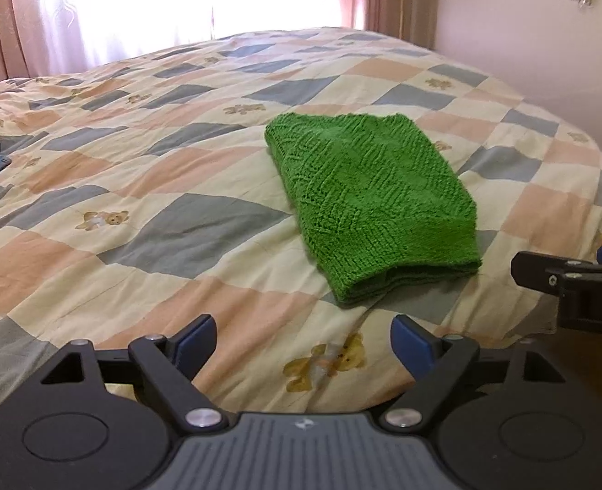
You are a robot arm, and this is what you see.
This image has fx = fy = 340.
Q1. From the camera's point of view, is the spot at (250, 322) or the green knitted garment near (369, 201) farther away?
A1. The green knitted garment near (369, 201).

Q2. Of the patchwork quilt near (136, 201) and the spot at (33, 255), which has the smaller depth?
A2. The spot at (33, 255).

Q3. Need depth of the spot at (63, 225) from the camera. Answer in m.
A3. 0.376 m.

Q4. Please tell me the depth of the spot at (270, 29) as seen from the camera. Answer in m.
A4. 1.860 m.

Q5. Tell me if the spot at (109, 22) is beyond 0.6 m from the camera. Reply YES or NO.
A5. YES.

